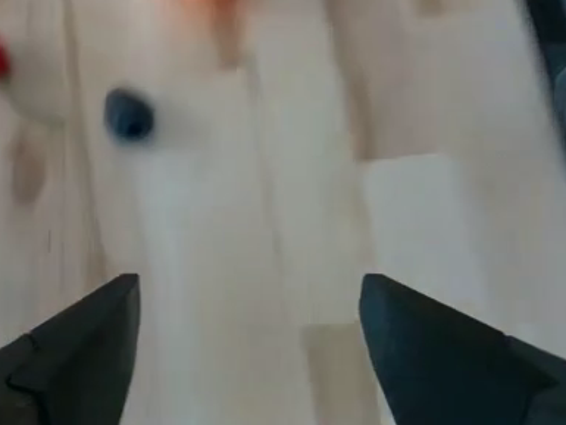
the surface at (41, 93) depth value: 219 millimeters
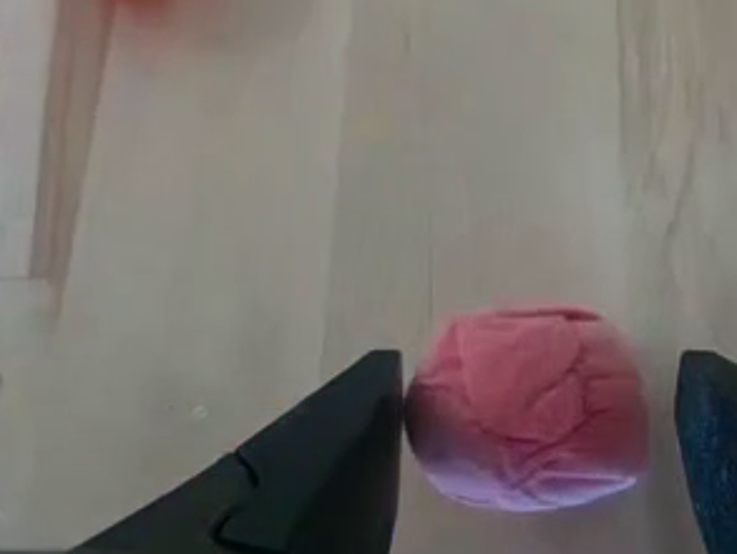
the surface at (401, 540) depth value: 116 millimeters
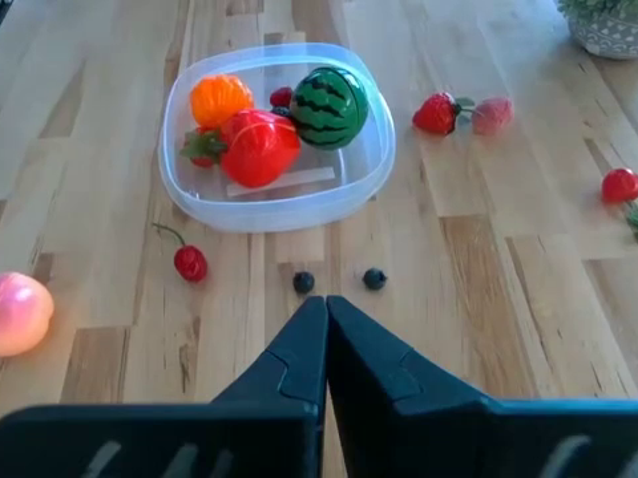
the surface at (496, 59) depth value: 439 millimeters
